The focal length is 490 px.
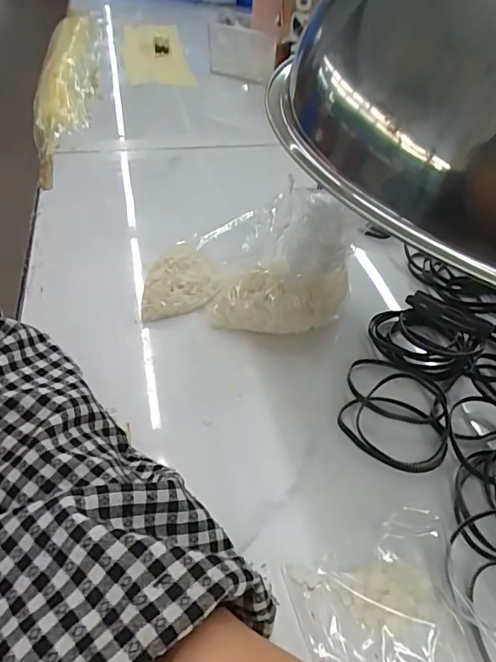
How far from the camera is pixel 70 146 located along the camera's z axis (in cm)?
59.8

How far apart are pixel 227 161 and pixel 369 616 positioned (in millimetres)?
498

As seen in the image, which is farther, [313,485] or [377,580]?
[313,485]

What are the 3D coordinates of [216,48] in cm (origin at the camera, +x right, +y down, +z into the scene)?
(-4.6, -41.6, 72.8)

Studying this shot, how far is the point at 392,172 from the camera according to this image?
7.94 inches

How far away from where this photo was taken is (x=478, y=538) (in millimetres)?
262

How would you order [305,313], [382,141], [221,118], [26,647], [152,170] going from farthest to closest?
[221,118] > [152,170] > [305,313] > [382,141] > [26,647]

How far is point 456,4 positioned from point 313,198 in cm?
14.5

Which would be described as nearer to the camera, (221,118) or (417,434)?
(417,434)

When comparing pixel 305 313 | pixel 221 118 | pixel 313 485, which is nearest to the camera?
pixel 313 485

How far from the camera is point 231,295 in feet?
1.157

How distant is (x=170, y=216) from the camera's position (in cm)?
60.1

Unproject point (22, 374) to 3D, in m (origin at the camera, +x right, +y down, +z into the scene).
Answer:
(-0.116, 0.022, 0.255)

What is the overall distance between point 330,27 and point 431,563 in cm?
25.2

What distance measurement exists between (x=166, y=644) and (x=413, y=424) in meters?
0.212

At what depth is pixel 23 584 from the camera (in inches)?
6.90

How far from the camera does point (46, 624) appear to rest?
6.41 inches

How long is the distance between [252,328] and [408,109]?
182 mm

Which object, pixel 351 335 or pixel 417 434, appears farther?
pixel 351 335

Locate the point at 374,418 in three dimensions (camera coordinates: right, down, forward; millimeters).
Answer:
(82, 57, 318)

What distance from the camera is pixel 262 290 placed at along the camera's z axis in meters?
0.346

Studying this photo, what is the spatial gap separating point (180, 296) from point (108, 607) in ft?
0.808

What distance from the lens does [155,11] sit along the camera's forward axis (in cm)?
110.6
